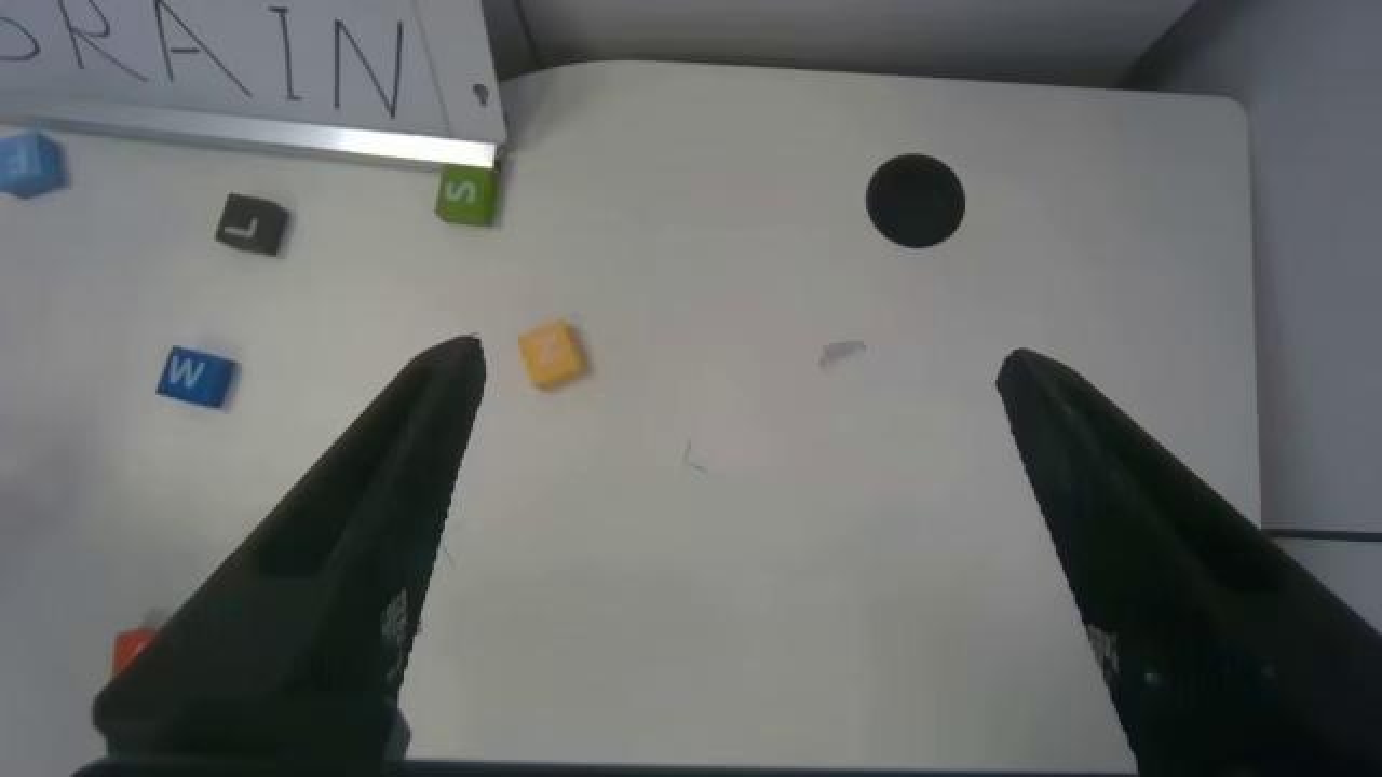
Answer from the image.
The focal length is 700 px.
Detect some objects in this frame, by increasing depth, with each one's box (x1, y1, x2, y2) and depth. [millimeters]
1. whiteboard: [0, 0, 505, 145]; 381 mm
2. yellow letter cube: [518, 322, 585, 386]; 395 mm
3. blue letter cube: [158, 347, 238, 408]; 396 mm
4. black letter cube: [216, 194, 289, 257]; 407 mm
5. green letter cube: [436, 166, 497, 227]; 407 mm

